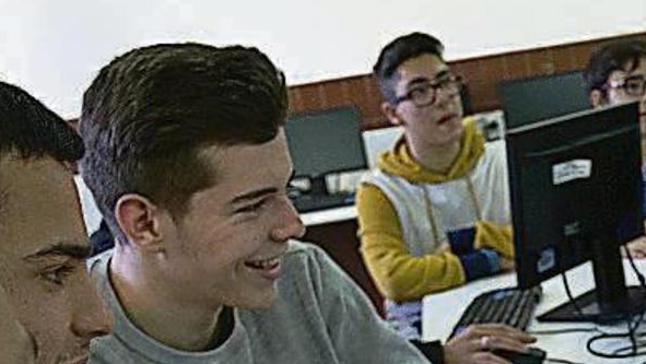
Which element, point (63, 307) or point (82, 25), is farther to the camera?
point (82, 25)

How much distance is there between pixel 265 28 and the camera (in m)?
5.03

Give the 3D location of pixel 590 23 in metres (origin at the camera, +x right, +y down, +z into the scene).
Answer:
(1.18, -0.70, 4.97)

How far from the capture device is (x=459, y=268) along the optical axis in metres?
2.52

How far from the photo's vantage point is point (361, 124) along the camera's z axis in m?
4.72

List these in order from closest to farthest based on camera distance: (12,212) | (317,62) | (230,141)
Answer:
(12,212)
(230,141)
(317,62)

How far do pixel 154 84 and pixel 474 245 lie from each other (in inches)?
54.5

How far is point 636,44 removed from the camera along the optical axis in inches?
121

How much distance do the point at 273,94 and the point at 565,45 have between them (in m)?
3.69

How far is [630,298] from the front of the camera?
2.12 meters

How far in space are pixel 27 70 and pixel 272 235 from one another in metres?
3.84

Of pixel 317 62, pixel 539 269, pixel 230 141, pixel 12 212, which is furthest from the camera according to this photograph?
pixel 317 62

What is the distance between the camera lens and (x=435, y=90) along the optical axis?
2.86 m

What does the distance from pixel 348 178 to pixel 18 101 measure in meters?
3.65

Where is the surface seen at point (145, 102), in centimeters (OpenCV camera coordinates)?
(-22, -10, 141)

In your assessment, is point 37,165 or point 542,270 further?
point 542,270

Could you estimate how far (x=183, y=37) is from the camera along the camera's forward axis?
16.7ft

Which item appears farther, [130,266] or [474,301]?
[474,301]

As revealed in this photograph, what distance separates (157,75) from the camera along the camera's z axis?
1419 mm

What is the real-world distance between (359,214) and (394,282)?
239mm

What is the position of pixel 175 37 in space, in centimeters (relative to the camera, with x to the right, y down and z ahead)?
(-65, -64, 509)

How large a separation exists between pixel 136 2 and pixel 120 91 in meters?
3.74

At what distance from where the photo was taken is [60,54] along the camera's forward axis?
5083 millimetres
